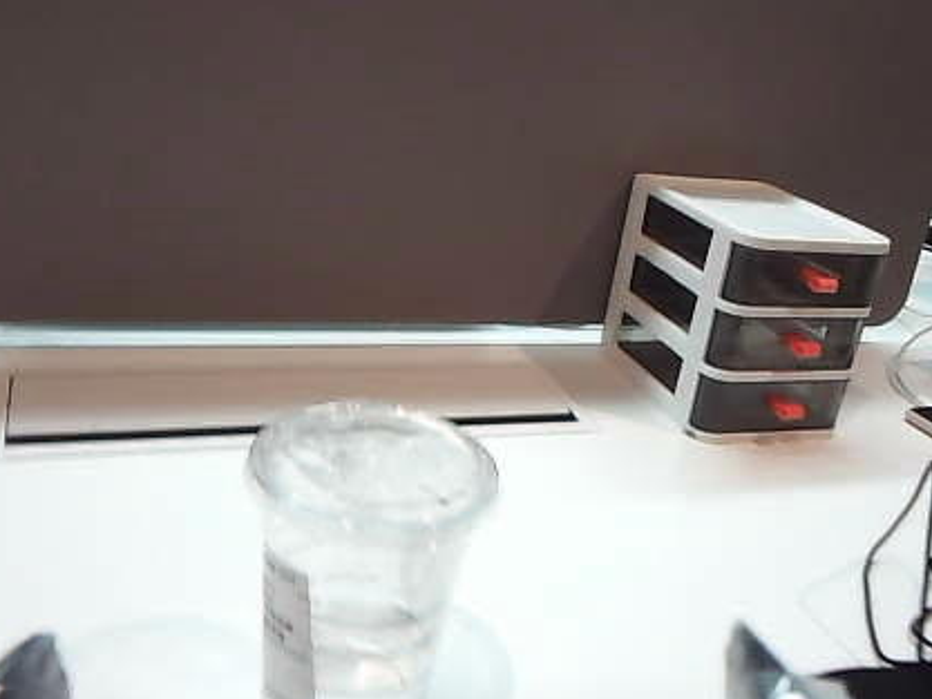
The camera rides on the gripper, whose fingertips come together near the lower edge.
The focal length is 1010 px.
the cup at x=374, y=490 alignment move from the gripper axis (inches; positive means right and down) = -1.4, 6.8
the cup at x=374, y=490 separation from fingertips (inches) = 11.0
